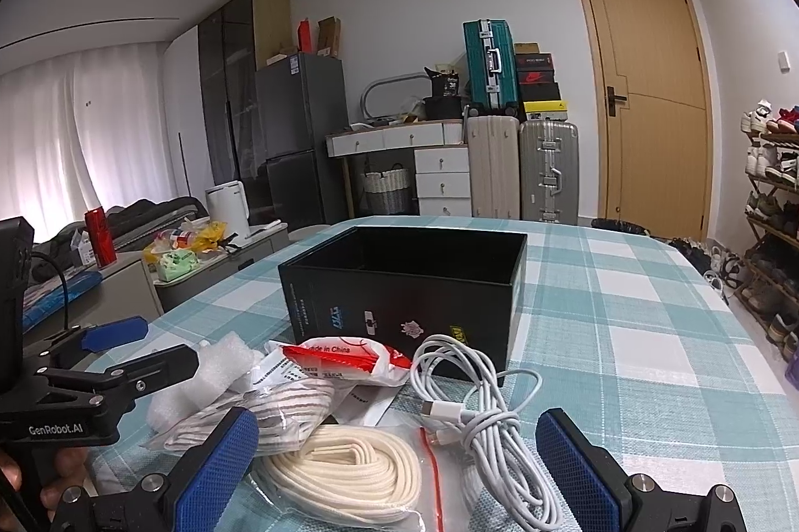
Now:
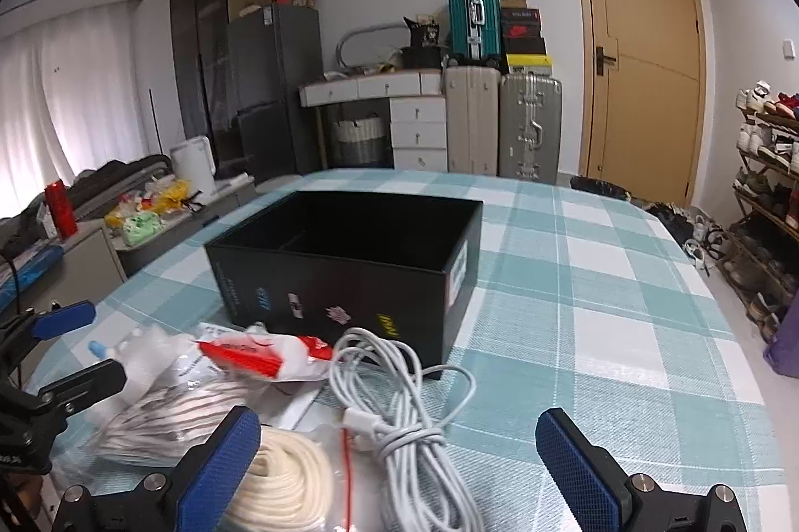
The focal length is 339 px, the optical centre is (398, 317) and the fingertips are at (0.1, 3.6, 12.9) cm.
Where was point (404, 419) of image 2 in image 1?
[487, 405]
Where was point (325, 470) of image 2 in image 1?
[413, 459]
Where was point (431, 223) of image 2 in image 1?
[488, 250]
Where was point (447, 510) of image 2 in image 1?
[527, 485]
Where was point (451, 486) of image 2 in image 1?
[530, 463]
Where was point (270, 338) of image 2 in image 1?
[362, 340]
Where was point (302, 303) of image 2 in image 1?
[376, 320]
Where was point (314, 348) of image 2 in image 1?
[393, 356]
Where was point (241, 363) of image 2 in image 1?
[335, 360]
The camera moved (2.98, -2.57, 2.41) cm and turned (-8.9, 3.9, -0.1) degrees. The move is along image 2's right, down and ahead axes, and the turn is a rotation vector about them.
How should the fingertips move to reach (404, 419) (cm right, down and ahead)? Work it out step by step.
In image 1: (487, 405)
Lens distortion: small
Corrected for the turn = (487, 405) rotated by (8.9, -3.9, 0.1) degrees = (461, 350)
Disparity in y = 350 - 419 = -69 px
Pixels from centre = 350 - 317 = 33 px
Depth = (focal length * move down - pixels from centre * move ahead) / disparity = (339 * (-2.57) - 33 * 2.41) / (-69) = (-871.23 - 79.53) / (-69) = -950.76 / (-69) = 13.8 cm
Right of the camera: about 0.3 cm
Down from the camera: about 4.3 cm
Offset = (right, down, depth) - fingertips = (0.3, 4.3, 13.8) - (0.1, 3.6, 12.9) = (0.2, 0.7, 0.9) cm
Is that point where the fingertips would close? maybe
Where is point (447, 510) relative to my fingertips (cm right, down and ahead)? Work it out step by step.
In image 1: (527, 485)
Lens distortion: noticeable, but triangulation still works here
Corrected for the turn = (527, 485) rotated by (8.9, -3.9, 0.1) degrees = (494, 421)
Disparity in y = 421 - 510 = -89 px
Pixels from centre = 421 - 317 = 104 px
Depth = (focal length * move down - pixels from centre * move ahead) / disparity = (339 * (-2.57) - 104 * 2.41) / (-89) = (-871.23 - 250.64) / (-89) = -1121.87 / (-89) = 12.6 cm
Right of the camera: about 2.1 cm
Down from the camera: about 8.2 cm
Offset = (right, down, depth) - fingertips = (2.1, 8.2, 12.6) - (0.1, 3.6, 12.9) = (2.0, 4.6, -0.3) cm
Is that point where the fingertips would close? no
